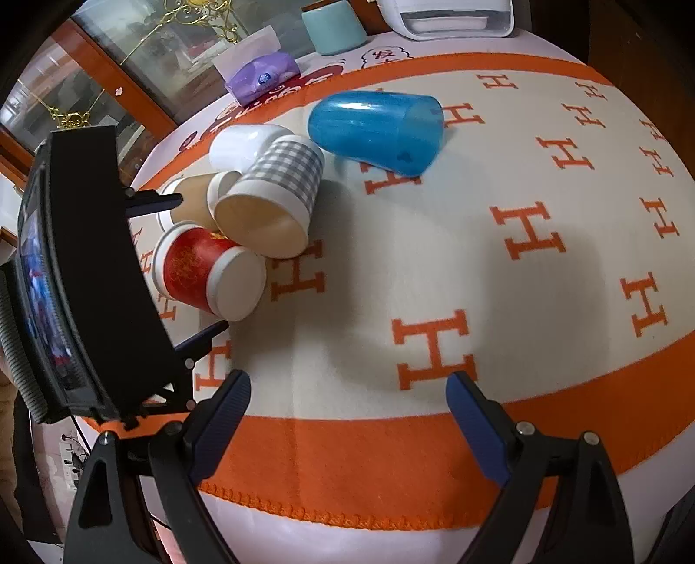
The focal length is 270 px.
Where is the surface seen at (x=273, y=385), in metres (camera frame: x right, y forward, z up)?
(-0.053, 0.175, -0.061)

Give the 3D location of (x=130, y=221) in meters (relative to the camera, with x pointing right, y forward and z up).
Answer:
(-0.456, 0.400, 0.161)

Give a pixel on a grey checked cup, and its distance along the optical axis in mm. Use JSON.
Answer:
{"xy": [278, 195], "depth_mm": 154}

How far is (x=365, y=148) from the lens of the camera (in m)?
0.180

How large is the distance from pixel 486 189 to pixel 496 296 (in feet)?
0.286

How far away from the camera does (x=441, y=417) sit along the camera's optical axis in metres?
0.134

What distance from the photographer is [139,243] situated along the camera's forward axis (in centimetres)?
33.8

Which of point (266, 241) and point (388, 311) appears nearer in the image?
point (388, 311)

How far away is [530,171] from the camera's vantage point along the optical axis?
0.162 m

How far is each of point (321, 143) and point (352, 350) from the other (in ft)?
0.567

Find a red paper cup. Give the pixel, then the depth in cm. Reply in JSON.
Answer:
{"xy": [203, 269], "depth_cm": 15.8}

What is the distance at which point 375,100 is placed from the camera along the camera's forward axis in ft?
0.522

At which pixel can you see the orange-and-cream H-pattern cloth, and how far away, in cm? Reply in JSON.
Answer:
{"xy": [434, 269], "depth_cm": 16.5}

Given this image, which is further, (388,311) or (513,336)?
(388,311)

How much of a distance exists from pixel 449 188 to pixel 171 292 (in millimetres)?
230

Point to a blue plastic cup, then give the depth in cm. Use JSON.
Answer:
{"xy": [378, 129], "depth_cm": 16.0}

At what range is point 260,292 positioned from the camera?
19.8 cm

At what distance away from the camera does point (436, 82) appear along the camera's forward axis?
23.7 centimetres

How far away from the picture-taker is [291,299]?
0.193 m

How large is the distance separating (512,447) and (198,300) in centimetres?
19.3

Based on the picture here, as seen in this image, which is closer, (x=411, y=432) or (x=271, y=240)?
(x=411, y=432)

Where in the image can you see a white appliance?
(451,17)

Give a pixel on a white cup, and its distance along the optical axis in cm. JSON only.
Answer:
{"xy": [243, 143], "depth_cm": 21.3}
